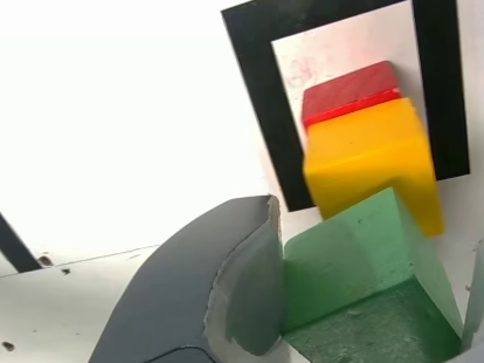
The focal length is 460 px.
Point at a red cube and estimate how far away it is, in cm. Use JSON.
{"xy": [367, 87], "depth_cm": 18.4}
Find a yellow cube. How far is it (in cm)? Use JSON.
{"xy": [372, 149], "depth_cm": 14.7}
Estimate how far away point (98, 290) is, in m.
0.306
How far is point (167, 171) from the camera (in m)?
0.248
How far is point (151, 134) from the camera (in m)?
0.235
